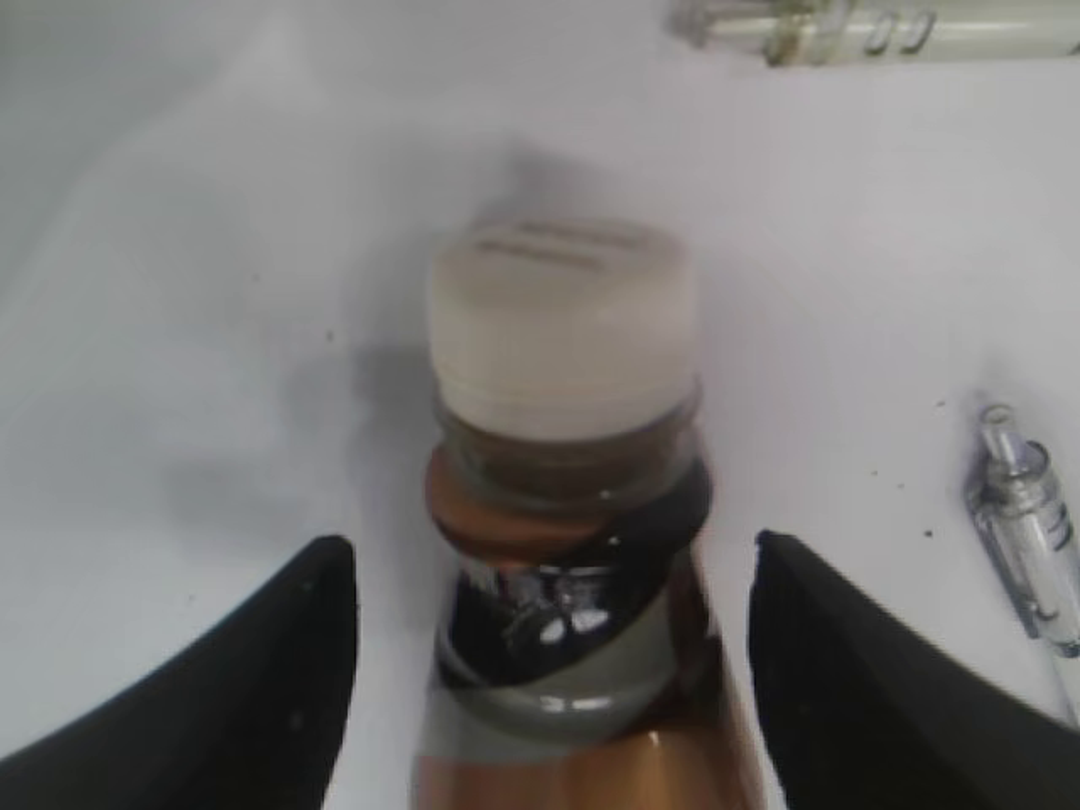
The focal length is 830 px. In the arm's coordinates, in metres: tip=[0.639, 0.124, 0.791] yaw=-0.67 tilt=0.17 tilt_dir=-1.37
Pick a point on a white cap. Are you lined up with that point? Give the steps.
White cap: at (561, 321)
Going straight down, the gripper lands at: (556, 596)
Error right in the picture ~ -0.002 m
Error up in the picture ~ 0.049 m
Picture right, in the arm's axes = (cos(yaw), sin(yaw)) = (cos(-0.67), sin(-0.67)) = (0.784, -0.621)
Picture up, in the arm's axes = (-sin(yaw), cos(yaw)) = (0.621, 0.784)
Move = error right * picture right + error up * picture up = -0.002 * (0.784, -0.621) + 0.049 * (0.621, 0.784) = (0.029, 0.040) m
Target = tip + move = (0.639, 0.124) + (0.029, 0.040) = (0.668, 0.164) m
Distance to move = sqrt(0.029**2 + 0.040**2) = 0.049 m
Lined up (within 0.02 m)? 0.049 >= 0.02, so no
